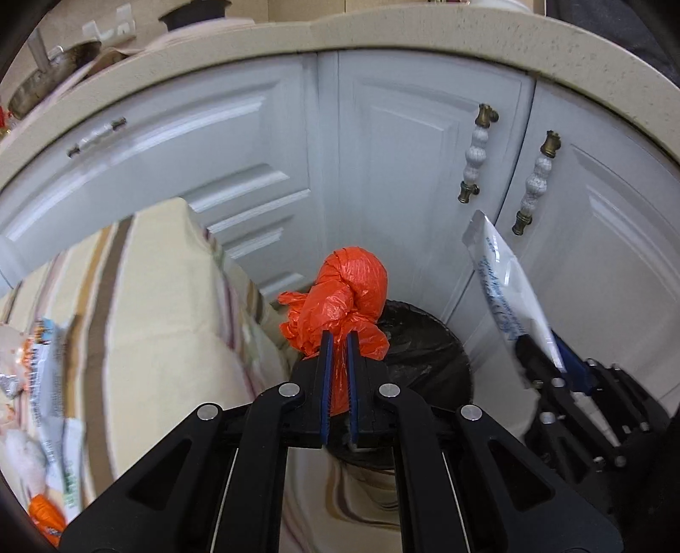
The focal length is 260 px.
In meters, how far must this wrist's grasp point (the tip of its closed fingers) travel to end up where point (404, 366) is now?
0.325

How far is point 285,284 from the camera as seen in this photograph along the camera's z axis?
738 mm

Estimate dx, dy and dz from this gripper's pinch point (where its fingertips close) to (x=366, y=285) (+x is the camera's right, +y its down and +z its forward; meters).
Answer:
(0.013, -0.029, 0.005)

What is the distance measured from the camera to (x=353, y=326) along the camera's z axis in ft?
0.401

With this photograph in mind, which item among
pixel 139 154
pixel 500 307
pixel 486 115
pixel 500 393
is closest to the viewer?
pixel 500 307

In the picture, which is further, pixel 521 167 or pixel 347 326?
pixel 521 167

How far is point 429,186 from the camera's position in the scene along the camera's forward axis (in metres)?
0.333

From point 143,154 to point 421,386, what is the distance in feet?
2.000

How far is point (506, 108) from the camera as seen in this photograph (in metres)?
0.184

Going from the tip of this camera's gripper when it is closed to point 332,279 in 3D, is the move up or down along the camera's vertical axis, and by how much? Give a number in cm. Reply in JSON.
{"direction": "up", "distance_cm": 3.3}

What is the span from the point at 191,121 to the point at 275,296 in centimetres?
52.4

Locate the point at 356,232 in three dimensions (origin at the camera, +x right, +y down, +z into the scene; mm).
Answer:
(34, -93, 564)

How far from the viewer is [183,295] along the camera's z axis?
16.5 cm

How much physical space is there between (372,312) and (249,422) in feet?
0.303

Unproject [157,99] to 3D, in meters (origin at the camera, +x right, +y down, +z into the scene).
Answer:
(-0.290, -0.277, 0.265)

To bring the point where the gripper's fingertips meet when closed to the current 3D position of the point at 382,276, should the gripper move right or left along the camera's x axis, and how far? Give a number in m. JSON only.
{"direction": "right", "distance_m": 0.023}

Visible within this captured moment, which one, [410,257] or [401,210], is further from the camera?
[410,257]

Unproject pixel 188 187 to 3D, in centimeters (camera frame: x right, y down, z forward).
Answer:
(-28.3, -16.2, 40.7)

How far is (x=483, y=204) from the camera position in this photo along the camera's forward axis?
271 mm

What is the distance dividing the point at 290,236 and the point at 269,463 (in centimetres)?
61.7

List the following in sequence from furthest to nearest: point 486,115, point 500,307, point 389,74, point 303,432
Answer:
1. point 389,74
2. point 486,115
3. point 500,307
4. point 303,432

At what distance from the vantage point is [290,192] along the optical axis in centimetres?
55.8

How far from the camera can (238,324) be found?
209 millimetres

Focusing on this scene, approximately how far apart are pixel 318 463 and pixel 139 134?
0.520 metres

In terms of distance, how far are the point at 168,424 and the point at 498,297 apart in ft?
0.705

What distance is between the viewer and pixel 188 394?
0.381ft

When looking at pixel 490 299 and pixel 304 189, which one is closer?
pixel 490 299
